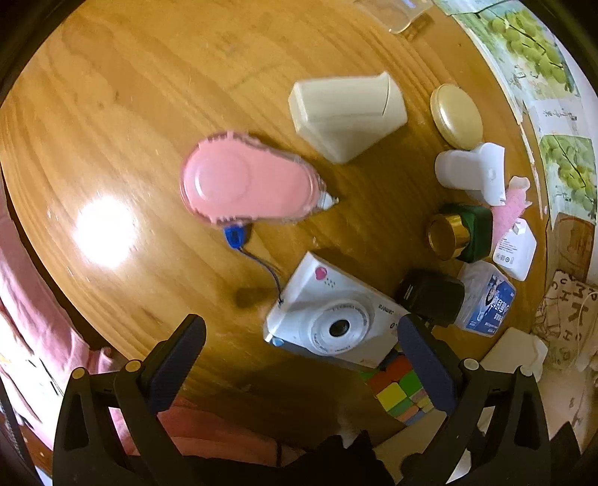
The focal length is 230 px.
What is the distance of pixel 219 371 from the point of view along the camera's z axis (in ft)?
0.48

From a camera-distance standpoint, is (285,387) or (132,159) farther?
(285,387)

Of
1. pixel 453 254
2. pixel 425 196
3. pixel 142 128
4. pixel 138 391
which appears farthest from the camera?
pixel 425 196

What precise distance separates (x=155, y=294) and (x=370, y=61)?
0.21 meters

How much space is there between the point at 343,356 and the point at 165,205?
0.14 m

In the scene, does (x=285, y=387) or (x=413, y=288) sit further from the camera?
(x=285, y=387)

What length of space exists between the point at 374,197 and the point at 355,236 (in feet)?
0.09

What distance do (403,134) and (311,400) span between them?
0.725 ft

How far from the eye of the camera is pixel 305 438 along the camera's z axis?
0.19 m

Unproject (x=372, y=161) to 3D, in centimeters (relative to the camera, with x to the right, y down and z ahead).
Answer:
(4.4, -5.4, 12.8)

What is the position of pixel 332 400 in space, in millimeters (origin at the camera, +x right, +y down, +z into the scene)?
(30, 138, 177)

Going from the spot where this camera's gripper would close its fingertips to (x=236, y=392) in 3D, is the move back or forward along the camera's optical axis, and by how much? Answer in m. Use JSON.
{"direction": "forward", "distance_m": 0.023}

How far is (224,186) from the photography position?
101 millimetres

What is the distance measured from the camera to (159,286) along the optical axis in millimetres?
122

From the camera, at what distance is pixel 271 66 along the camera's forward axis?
0.10 metres

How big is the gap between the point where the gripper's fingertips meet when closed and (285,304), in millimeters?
14

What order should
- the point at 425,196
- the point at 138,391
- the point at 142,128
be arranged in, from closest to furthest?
the point at 138,391, the point at 142,128, the point at 425,196

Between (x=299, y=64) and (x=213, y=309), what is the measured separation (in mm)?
160

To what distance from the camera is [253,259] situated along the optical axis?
0.13 meters

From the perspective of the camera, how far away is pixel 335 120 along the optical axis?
0.10 m

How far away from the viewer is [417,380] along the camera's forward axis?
12.2 cm

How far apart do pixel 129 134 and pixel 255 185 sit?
0.09 m

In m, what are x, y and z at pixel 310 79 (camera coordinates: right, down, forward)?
(0.006, -0.100, 0.108)

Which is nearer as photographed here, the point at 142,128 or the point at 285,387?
the point at 142,128

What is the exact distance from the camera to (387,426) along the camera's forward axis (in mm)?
218

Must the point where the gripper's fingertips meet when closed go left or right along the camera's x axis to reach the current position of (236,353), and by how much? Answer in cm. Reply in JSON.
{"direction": "left", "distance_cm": 4.3}

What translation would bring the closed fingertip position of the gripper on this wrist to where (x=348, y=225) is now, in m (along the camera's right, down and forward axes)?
(0.029, -0.049, 0.005)
